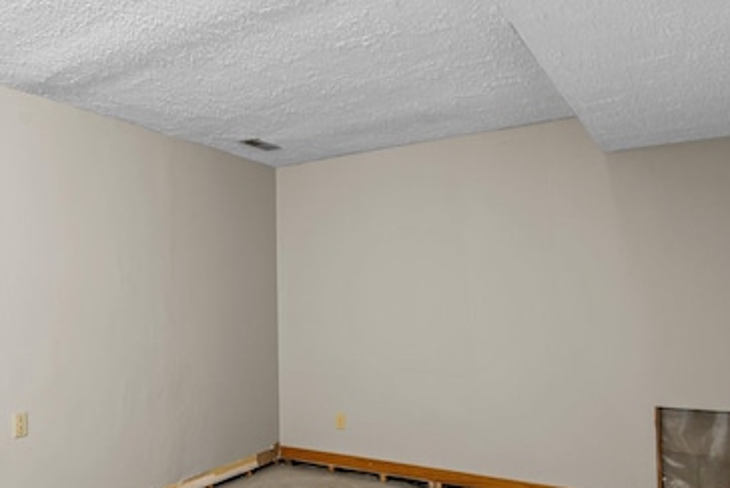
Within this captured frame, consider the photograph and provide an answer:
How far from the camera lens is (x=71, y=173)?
319 cm

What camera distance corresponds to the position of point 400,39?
104 inches

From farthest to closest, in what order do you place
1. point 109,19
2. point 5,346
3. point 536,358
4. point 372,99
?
point 536,358 → point 372,99 → point 5,346 → point 109,19

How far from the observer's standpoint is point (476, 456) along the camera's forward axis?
4112 mm

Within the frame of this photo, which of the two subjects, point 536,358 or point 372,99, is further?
point 536,358

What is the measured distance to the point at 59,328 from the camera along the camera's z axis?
9.94 feet

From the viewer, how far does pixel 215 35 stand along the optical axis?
2500 millimetres

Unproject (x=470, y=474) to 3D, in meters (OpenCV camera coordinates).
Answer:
(0.68, 1.54, 4.11)

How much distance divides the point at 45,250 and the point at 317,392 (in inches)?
93.6

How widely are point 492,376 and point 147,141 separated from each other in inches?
104

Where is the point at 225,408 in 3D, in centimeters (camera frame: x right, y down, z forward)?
(-99, 117, 419)

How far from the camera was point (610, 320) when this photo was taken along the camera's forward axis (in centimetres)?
388

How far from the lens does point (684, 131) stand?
11.6 ft

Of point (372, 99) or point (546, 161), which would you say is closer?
point (372, 99)

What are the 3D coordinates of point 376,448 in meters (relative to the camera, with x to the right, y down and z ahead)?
(0.07, 1.49, 4.41)

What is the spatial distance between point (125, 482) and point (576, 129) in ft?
11.2

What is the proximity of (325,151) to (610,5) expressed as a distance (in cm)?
267

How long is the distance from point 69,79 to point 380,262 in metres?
2.42

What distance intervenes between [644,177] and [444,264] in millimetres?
1251

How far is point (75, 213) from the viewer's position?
10.4 feet

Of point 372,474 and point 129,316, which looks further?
point 372,474

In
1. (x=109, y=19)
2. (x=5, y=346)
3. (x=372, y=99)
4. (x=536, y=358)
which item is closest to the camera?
(x=109, y=19)

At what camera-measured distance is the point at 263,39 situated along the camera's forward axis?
2566mm
